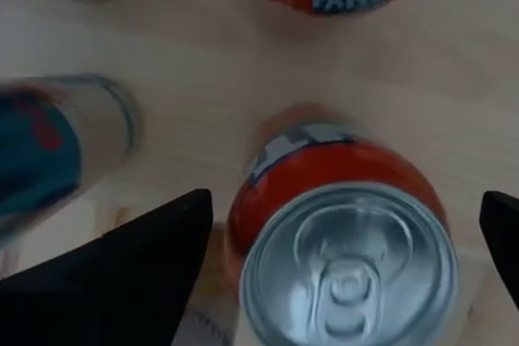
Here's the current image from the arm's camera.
- Is it true that the blue-and-silver can at pixel (30,137) is anywhere but the right half of the image?
- yes
- In a 180-degree rotated copy of this photo, is the gripper to the right of the blue-and-silver can at pixel (30,137)?
- no
